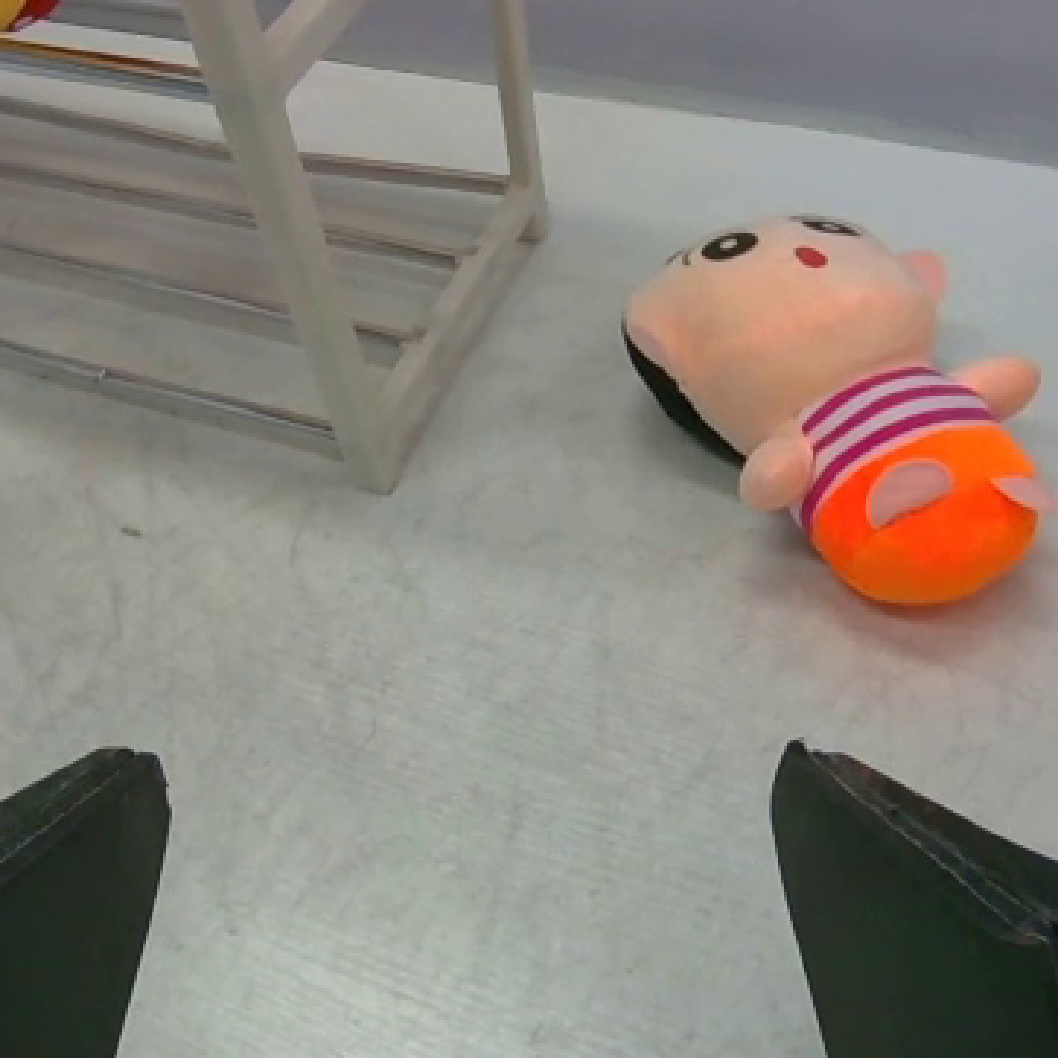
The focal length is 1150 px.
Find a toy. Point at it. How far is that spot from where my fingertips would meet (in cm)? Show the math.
Where the fingertips would meet: pixel (446, 758), depth: about 14.9 cm
Toy: pixel (782, 339), depth: about 41.1 cm
Ahead = object depth - fingertip depth = 41.1 - 14.9 = 26.2 cm
Right of the fingertips: about 11.5 cm
Down from the fingertips: about -11.7 cm
Straight-line distance = sqrt(ahead^2 + right^2 + down^2) = sqrt(26.2^2 + 11.5^2 + (-11.7)^2) = 30.9 cm
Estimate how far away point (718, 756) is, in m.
0.41
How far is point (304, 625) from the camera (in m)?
0.47
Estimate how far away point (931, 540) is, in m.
0.38
